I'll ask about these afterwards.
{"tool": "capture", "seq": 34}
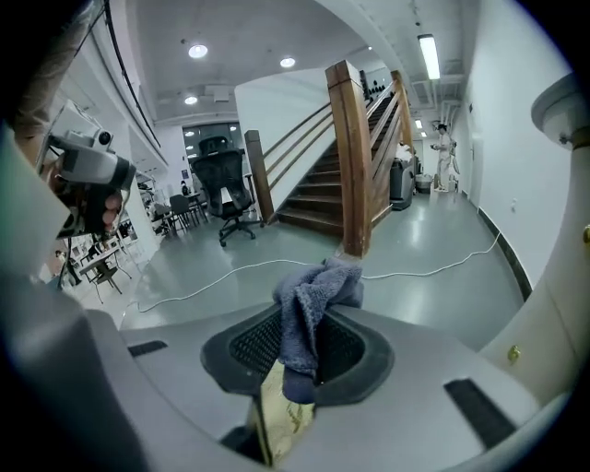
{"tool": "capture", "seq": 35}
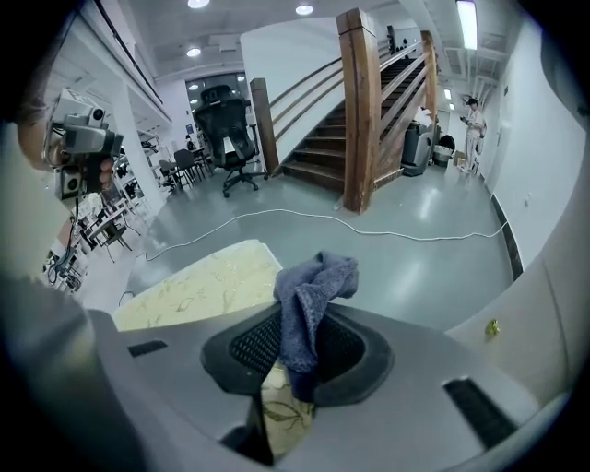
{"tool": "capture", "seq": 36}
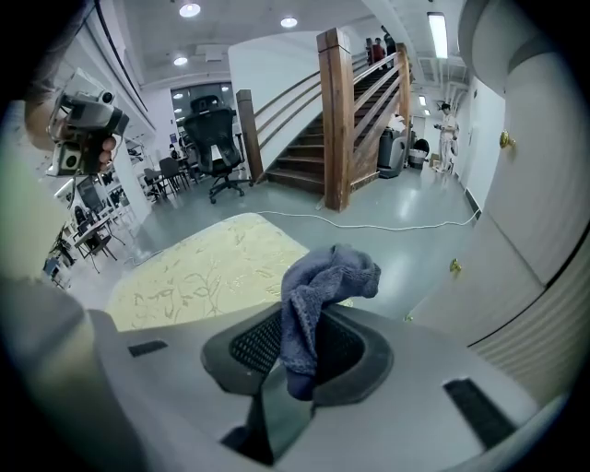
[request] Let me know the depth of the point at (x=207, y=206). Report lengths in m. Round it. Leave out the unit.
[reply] 1.5
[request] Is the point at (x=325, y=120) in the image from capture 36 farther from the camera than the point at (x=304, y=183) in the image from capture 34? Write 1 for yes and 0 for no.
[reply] 0
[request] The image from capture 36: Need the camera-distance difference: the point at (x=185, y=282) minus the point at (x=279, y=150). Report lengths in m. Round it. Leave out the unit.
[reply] -1.8
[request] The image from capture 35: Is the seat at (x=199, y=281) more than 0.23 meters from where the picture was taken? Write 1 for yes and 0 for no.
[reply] 0
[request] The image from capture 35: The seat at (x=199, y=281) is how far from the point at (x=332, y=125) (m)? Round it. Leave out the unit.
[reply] 2.2
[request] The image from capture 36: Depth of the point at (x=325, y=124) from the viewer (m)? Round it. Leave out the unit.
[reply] 0.8
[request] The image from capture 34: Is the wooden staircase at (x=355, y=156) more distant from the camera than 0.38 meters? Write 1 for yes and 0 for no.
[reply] 1
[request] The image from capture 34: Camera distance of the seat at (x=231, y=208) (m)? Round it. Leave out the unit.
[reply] 1.4
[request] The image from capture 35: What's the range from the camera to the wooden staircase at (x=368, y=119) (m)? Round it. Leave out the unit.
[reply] 0.6
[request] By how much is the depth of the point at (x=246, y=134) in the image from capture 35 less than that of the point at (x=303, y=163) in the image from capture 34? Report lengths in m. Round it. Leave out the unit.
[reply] 0.9
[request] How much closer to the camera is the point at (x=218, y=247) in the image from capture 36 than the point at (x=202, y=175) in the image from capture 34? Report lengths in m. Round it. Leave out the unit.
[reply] 1.0
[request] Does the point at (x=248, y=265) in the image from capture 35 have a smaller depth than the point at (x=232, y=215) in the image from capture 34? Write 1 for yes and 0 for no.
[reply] 1
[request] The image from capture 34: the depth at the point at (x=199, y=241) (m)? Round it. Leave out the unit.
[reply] 1.9
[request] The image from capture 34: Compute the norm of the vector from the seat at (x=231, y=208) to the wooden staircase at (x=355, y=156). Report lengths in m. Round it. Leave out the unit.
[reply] 1.3
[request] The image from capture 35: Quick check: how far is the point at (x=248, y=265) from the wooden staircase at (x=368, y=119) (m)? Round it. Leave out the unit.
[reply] 0.9
